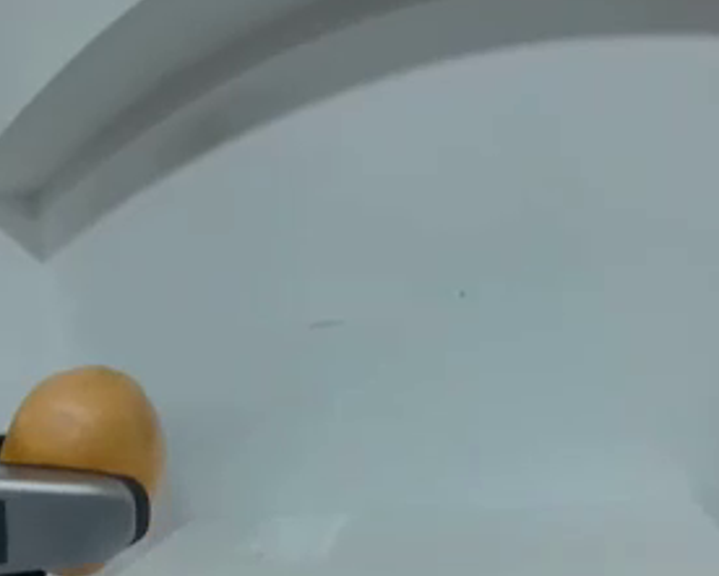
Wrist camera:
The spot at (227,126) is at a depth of 56 centimetres.
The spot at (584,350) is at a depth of 42 centimetres.
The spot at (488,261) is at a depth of 46 centimetres.
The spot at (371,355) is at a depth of 49 centimetres.
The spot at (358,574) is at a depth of 35 centimetres.
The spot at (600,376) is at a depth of 41 centimetres.
